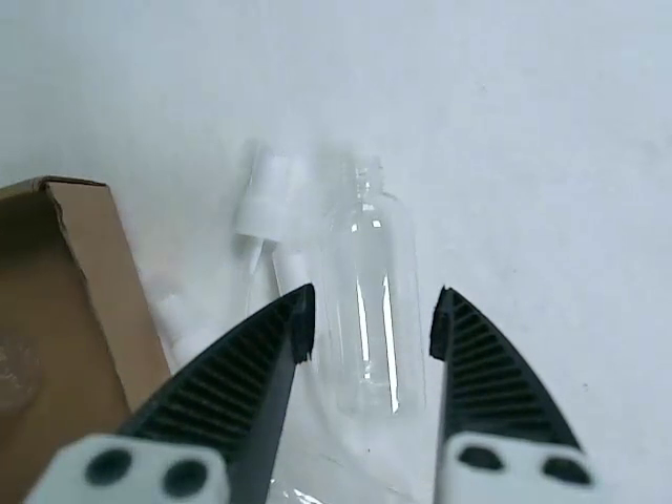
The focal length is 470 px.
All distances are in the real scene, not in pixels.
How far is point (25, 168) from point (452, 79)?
0.698 feet

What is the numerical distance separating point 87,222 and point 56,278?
4.2 centimetres

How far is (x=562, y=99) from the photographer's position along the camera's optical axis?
9.20 inches

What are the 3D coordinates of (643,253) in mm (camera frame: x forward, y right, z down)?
(234, 146, 0)

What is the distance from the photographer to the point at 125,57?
23.1cm

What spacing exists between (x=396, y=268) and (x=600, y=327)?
105 millimetres

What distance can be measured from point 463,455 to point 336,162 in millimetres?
174

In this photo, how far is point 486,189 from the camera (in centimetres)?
23.3

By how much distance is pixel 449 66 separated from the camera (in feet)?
0.764

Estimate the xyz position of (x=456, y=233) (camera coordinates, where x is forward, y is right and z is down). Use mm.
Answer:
(233, 54, -9)

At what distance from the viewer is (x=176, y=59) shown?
23.1 centimetres

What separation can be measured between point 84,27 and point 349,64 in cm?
13.0

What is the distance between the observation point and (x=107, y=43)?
0.757 feet

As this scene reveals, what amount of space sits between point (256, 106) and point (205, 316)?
0.106 metres

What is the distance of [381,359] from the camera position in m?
0.232

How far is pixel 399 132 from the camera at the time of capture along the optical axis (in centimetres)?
23.2

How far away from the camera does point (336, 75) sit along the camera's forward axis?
0.232 meters

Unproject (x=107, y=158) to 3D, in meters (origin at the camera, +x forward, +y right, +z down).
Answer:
(0.231, -0.116, -0.046)
